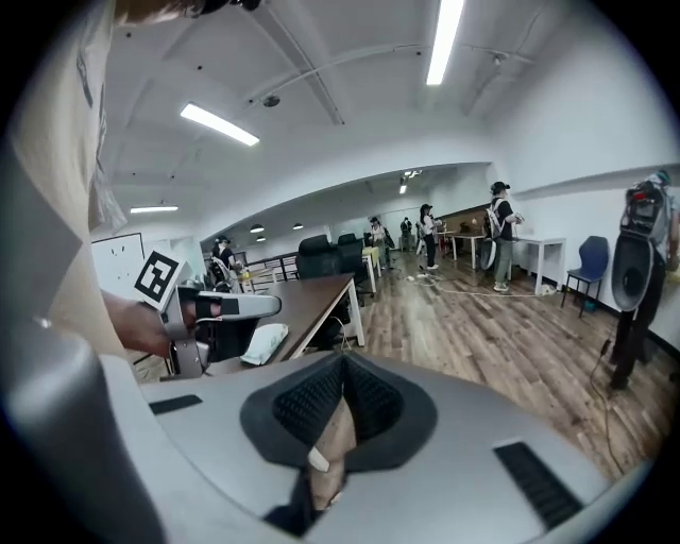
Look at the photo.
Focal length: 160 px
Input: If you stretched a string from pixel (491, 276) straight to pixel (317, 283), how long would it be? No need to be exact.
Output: ~10 ft
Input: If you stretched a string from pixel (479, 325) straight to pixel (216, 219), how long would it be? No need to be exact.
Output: ~19 ft
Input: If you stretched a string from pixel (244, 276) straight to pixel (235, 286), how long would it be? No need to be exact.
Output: ~1 ft
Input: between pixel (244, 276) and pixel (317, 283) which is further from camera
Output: pixel (244, 276)
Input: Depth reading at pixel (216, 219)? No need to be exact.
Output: ~12 ft
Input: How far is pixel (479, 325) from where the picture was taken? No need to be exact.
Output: ~4 ft
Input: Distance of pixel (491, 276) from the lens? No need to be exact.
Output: ~7 ft
